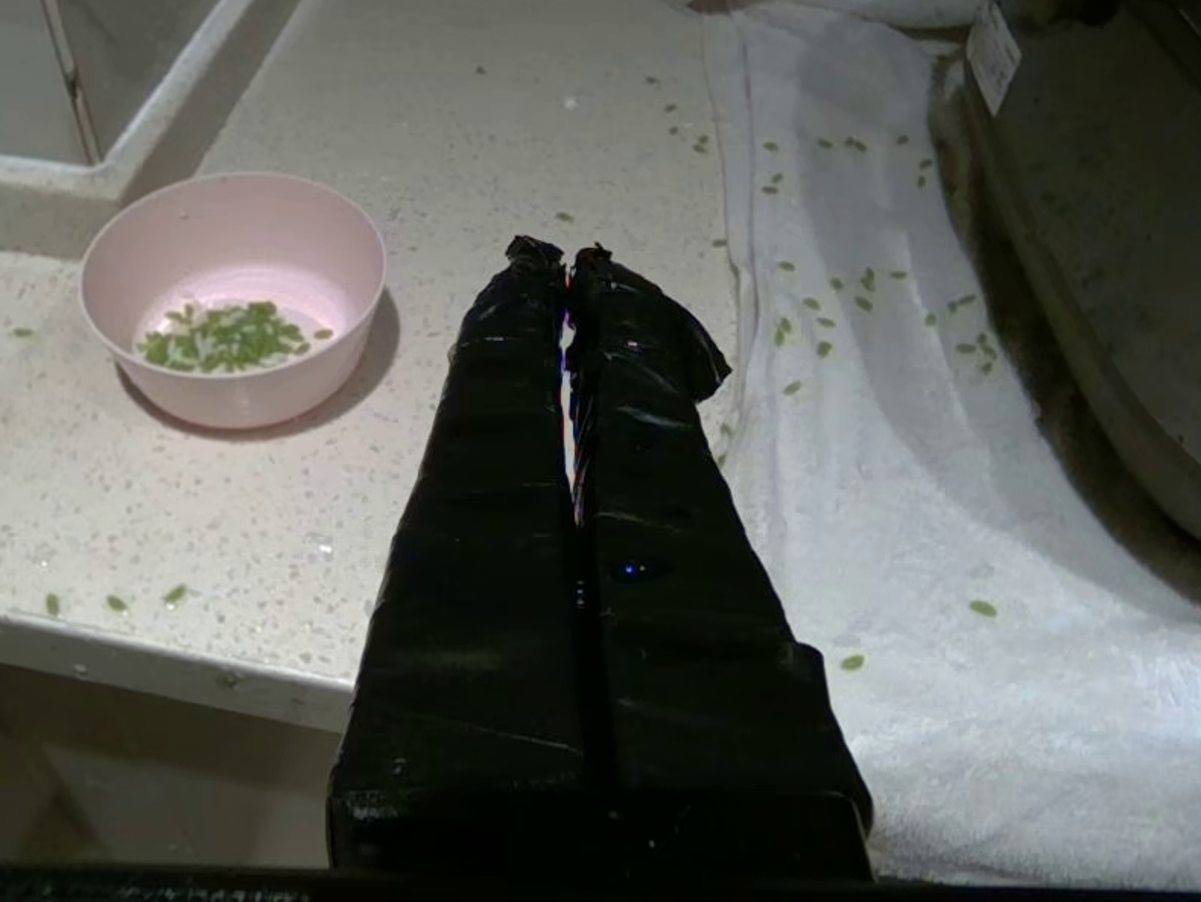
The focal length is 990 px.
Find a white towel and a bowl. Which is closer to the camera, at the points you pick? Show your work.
White towel: pixel (1131, 721), depth ~ 32.0 cm
Bowl: pixel (239, 238), depth ~ 44.1 cm
Depths: 32.0 < 44.1
Closer: white towel
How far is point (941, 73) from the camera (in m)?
0.58
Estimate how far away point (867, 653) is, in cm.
33.5
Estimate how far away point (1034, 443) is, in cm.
39.7
